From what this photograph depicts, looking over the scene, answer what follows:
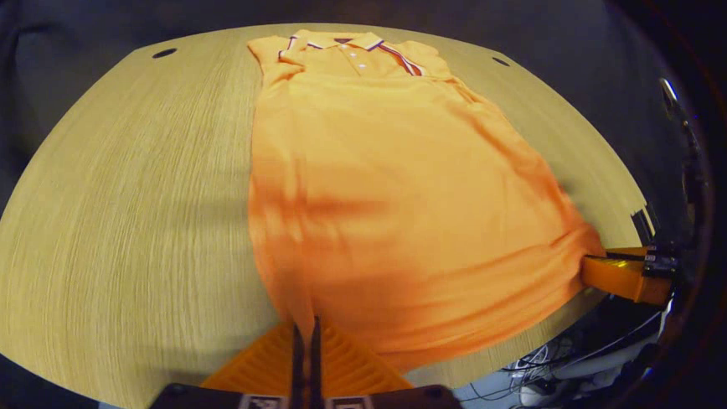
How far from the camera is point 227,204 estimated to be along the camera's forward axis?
16.6 cm

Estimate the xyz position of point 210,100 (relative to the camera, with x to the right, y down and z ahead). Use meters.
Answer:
(-0.159, -0.132, 0.237)

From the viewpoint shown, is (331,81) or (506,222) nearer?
(506,222)

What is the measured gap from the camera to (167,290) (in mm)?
121

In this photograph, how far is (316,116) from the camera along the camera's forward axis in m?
0.229

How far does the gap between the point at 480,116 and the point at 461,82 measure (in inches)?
3.76

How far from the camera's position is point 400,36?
479mm

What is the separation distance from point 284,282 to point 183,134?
18.5cm

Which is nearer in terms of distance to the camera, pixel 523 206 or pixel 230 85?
pixel 523 206

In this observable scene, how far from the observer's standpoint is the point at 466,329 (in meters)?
0.141

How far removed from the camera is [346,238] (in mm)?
162

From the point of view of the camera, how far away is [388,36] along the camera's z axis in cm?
46.3

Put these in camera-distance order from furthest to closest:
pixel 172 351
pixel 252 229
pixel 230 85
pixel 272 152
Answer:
pixel 230 85 > pixel 272 152 > pixel 252 229 > pixel 172 351

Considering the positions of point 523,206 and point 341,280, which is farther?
point 523,206

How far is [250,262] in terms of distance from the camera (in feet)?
0.477

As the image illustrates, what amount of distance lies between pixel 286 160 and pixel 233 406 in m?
0.175

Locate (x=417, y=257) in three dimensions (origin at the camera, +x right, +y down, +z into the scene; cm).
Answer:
(3.5, 3.7, 16.3)

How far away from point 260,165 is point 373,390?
0.174 meters

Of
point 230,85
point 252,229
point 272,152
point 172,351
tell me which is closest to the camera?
point 172,351

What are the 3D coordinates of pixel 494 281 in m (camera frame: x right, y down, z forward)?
(0.093, 0.057, 0.163)

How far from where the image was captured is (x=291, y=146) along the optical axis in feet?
0.656

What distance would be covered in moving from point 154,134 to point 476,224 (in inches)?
11.81

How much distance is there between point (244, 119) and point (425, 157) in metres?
0.169
